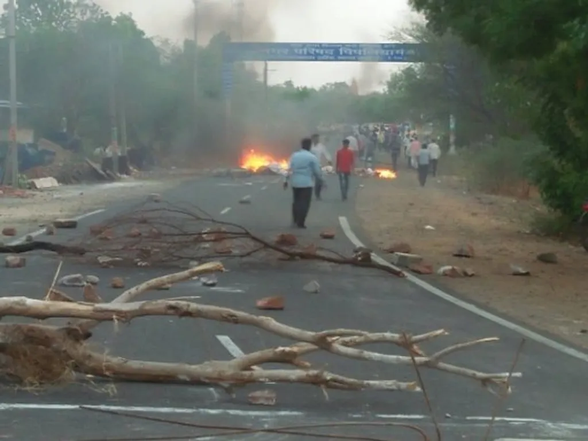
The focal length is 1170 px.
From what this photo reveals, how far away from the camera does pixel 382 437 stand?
671 cm

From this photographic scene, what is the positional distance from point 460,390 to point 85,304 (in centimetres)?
272

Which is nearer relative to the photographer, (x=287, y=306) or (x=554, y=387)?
(x=554, y=387)

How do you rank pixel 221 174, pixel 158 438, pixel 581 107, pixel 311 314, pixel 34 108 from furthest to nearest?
1. pixel 34 108
2. pixel 221 174
3. pixel 581 107
4. pixel 311 314
5. pixel 158 438

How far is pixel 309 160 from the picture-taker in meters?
22.2

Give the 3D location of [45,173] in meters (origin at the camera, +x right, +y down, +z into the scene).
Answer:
(-9.53, -1.79, 44.88)

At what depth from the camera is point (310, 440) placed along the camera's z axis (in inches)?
261

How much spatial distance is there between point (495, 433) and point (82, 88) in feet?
191

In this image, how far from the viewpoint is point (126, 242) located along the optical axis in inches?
623

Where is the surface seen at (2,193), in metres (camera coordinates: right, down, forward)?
(-9.13, -0.85, 36.72)

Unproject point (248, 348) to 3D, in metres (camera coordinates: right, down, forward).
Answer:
(-0.37, 1.06, 9.74)

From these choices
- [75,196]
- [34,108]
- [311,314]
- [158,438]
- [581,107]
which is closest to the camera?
[158,438]

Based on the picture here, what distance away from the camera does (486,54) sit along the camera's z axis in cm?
1883

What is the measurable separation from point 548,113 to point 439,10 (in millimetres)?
2885

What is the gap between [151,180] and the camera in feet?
164

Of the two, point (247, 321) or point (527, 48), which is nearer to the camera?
point (247, 321)

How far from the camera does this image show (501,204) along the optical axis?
3384cm

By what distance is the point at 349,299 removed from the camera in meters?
13.4

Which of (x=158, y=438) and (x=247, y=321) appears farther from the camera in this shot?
(x=247, y=321)

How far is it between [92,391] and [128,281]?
632 cm

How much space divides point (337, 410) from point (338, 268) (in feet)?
29.7

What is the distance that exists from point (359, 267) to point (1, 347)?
371 inches

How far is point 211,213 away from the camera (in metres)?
25.8
